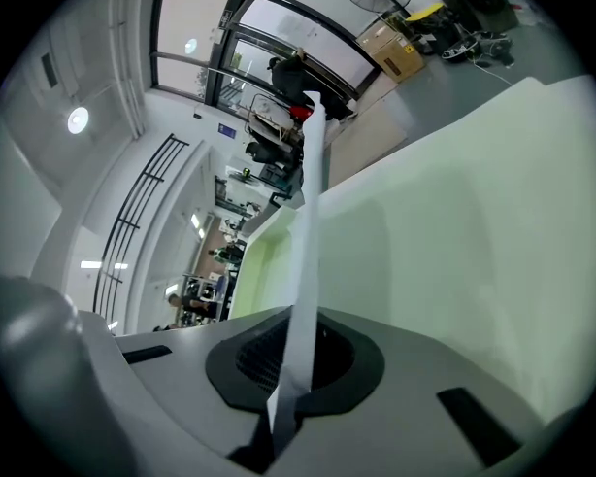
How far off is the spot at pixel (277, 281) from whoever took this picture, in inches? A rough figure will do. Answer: Approximately 12 in.
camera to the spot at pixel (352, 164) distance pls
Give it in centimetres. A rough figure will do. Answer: Approximately 145 cm.
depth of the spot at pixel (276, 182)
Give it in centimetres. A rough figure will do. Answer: Approximately 354 cm.
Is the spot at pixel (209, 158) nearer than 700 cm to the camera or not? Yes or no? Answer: Yes.
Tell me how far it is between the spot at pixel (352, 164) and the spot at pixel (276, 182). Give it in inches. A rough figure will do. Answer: Approximately 97 in.
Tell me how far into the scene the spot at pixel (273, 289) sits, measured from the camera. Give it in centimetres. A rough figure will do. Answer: Approximately 30 cm.
